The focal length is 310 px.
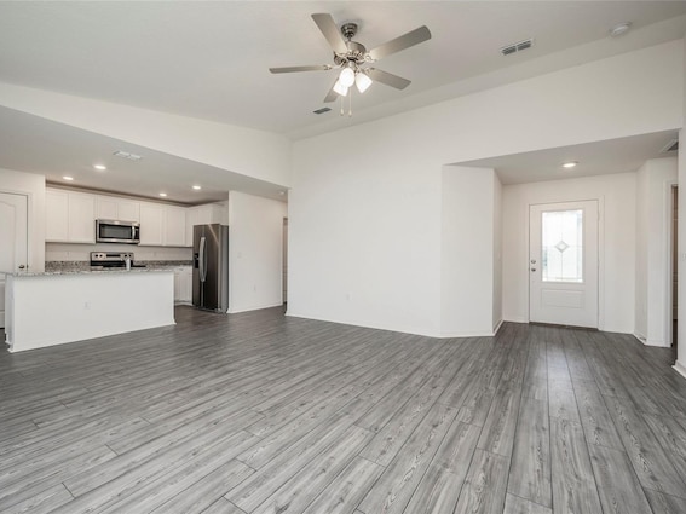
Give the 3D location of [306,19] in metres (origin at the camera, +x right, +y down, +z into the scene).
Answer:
(-0.32, -2.06, 2.65)

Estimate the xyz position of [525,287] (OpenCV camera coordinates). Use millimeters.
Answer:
(3220, 535, 5538)

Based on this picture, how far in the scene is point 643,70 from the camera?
3353 mm

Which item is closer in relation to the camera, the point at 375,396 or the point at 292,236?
the point at 375,396

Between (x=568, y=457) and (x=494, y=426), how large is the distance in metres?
0.42

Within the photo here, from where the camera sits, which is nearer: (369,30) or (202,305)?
(369,30)

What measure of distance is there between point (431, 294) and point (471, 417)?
2.42 meters

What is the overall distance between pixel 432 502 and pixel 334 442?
67cm

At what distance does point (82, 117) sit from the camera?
11.0 feet

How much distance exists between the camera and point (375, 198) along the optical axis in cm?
511

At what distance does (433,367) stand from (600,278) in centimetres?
368

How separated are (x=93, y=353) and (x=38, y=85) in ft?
9.71

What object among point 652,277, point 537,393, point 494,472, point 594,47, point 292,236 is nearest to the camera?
point 494,472

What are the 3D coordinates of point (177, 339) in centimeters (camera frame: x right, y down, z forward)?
(-236, 116, 426)

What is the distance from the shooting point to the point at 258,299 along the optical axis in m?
6.77

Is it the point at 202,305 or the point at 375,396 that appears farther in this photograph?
the point at 202,305

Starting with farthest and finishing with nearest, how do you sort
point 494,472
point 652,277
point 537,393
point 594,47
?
point 652,277 → point 594,47 → point 537,393 → point 494,472

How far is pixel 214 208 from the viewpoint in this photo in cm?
717

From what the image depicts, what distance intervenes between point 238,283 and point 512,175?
540cm

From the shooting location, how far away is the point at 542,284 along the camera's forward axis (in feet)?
17.9

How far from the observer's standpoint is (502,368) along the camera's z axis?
10.8 ft

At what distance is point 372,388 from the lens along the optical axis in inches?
109

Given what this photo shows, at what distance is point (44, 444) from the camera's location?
1858mm
